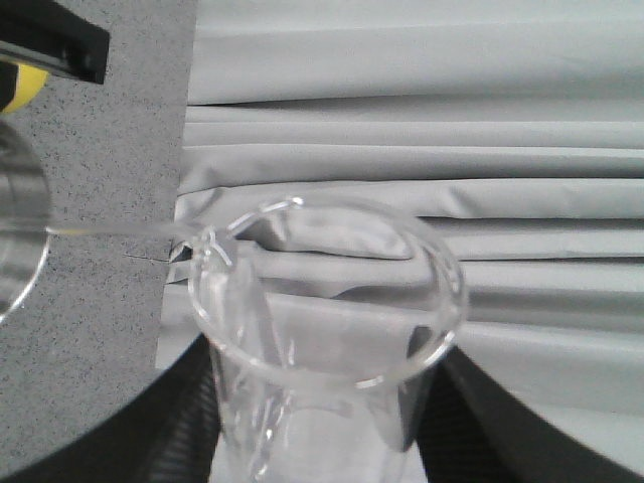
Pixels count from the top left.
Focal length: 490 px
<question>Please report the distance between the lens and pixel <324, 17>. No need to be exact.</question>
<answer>25 inches</answer>
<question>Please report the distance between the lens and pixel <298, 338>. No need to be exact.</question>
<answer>6 inches</answer>
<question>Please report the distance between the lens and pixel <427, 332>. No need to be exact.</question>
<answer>4 inches</answer>
